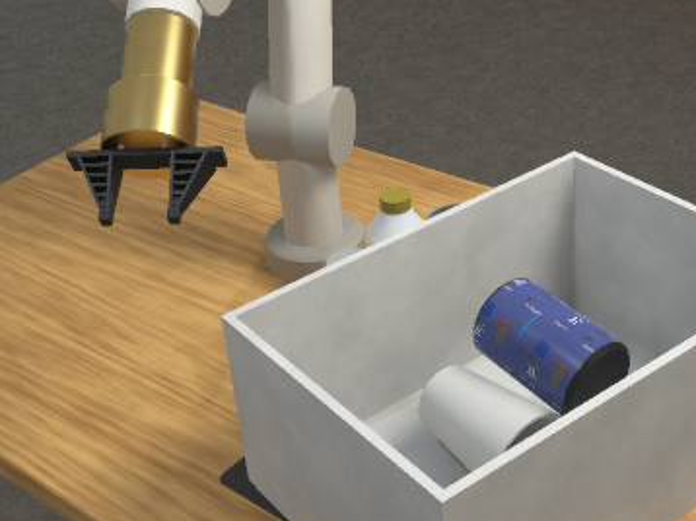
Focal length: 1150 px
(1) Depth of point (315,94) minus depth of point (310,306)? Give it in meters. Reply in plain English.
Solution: The depth offset of point (315,94) relative to point (310,306) is 0.206 metres.
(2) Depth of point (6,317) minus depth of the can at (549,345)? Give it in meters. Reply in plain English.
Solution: The depth offset of point (6,317) relative to the can at (549,345) is 0.314 metres.
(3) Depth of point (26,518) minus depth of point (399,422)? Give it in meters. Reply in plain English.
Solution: The depth offset of point (26,518) relative to point (399,422) is 1.207 metres.
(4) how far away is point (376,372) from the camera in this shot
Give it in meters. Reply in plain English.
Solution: Point (376,372) sits 0.999 metres from the camera.
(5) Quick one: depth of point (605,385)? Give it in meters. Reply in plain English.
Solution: Measured from the camera, point (605,385) is 0.900 metres away.
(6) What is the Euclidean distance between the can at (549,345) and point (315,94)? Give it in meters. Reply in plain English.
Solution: The straight-line distance between the can at (549,345) and point (315,94) is 0.378 metres.
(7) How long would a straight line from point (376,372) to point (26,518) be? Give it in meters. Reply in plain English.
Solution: Between point (376,372) and point (26,518), the distance is 1.434 metres.
